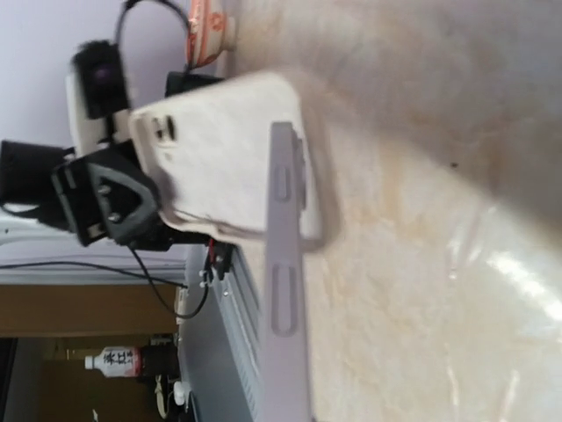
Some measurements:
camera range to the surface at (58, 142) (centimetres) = 74.6
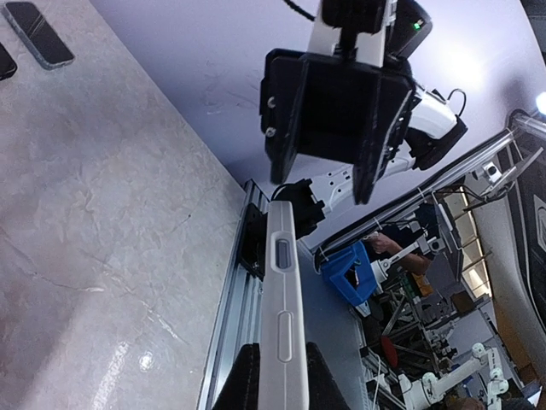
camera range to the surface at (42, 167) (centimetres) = 24.3
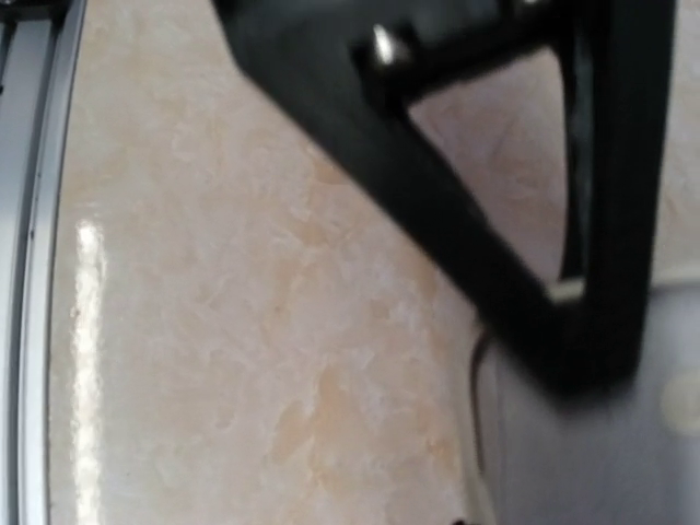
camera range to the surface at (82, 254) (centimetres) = 25.8
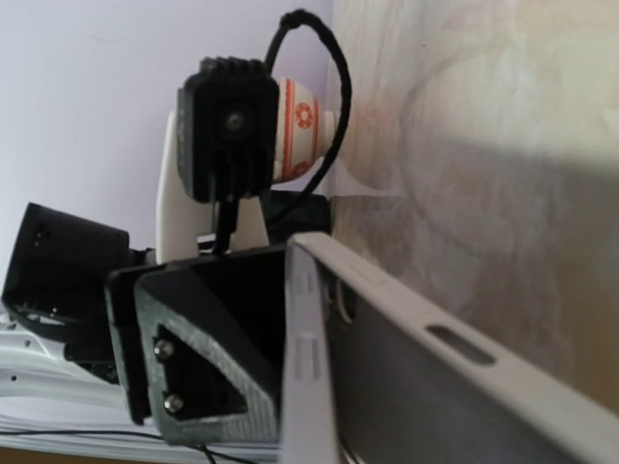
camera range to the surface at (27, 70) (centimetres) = 60.1
